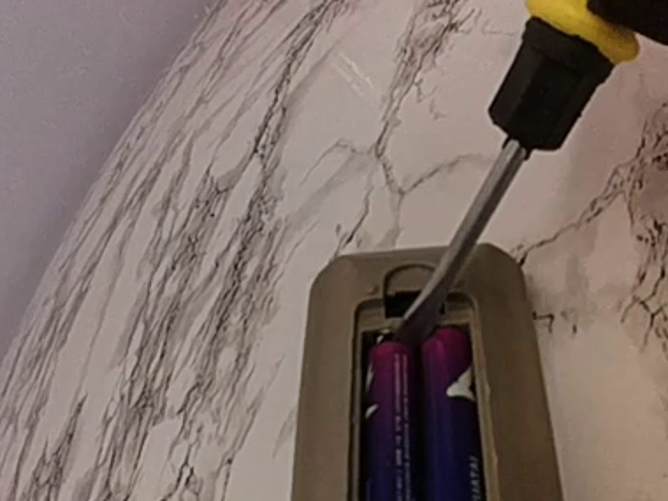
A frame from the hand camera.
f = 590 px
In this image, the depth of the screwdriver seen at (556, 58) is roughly 0.080 m.
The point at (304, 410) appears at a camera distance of 0.109 m.
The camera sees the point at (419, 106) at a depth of 0.220 m.
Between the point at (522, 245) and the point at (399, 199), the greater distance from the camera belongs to the point at (399, 199).
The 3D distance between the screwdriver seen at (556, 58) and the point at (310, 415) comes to 0.074 m.
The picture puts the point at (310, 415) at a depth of 0.106 m.
